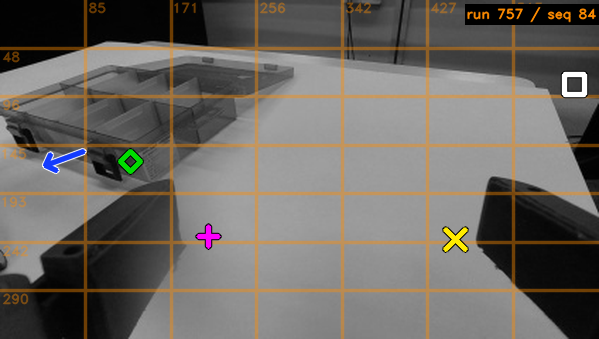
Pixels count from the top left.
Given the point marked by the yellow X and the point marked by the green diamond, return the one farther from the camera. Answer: The point marked by the green diamond.
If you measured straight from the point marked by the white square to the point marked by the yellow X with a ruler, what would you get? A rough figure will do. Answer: Around 1.63 m.
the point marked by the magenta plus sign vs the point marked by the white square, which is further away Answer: The point marked by the white square.
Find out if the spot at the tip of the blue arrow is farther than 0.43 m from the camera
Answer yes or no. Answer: No.
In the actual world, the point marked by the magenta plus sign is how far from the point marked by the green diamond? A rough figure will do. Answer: Around 0.09 m.
